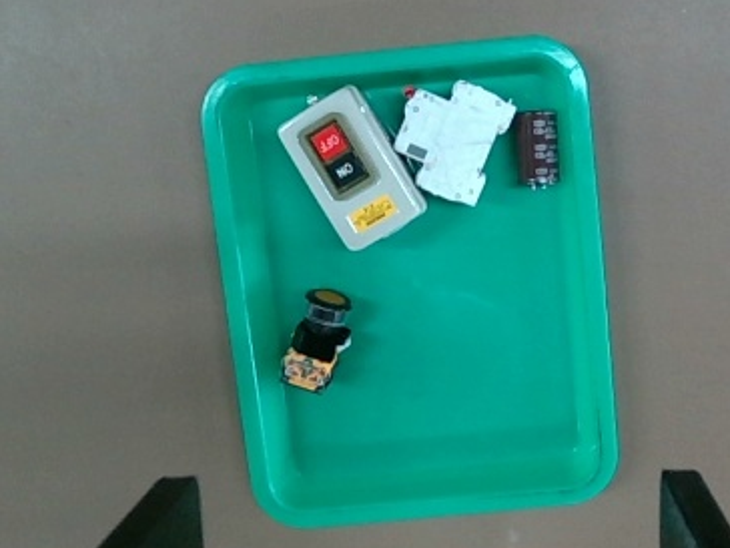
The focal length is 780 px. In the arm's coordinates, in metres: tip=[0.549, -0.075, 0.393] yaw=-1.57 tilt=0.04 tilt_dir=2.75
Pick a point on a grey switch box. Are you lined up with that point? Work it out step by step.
Grey switch box: at (345, 171)
Where the gripper would land: (478, 210)
Gap right in the image ≈ -0.084 m
Gap up in the image ≈ 0.034 m
Image right, in the arm's axes = (cos(yaw), sin(yaw)) = (cos(-1.57), sin(-1.57)) = (0.001, -1.000)
Image up, in the arm's axes = (-sin(yaw), cos(yaw)) = (1.000, 0.001)
Move = gap right × image right + gap up × image up = -0.084 × (0.001, -1.000) + 0.034 × (1.000, 0.001) = (0.034, 0.084) m
Goal = tip + move = (0.549, -0.075) + (0.034, 0.084) = (0.583, 0.009) m
Distance to move = √(0.034² + 0.084²) = 0.091 m
Lined up (within 0.02 m)? 0.091 ≥ 0.02, so no
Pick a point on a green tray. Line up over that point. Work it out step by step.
Green tray: at (438, 406)
Where the gripper would land: (478, 210)
Gap right in the image ≈ -0.032 m
Gap up in the image ≈ -0.146 m
Image right, in the arm's axes = (cos(yaw), sin(yaw)) = (cos(-1.57), sin(-1.57)) = (0.001, -1.000)
Image up, in the arm's axes = (-sin(yaw), cos(yaw)) = (1.000, 0.001)
Move = gap right × image right + gap up × image up = -0.032 × (0.001, -1.000) + (-0.146) × (1.000, 0.001) = (-0.146, 0.032) m
Goal = tip + move = (0.549, -0.075) + (-0.146, 0.032) = (0.403, -0.043) m
Distance to move = √((-0.146)² + 0.032²) = 0.149 m
Lined up to begin with (within 0.02 m)? 0.149 ≥ 0.02, so no
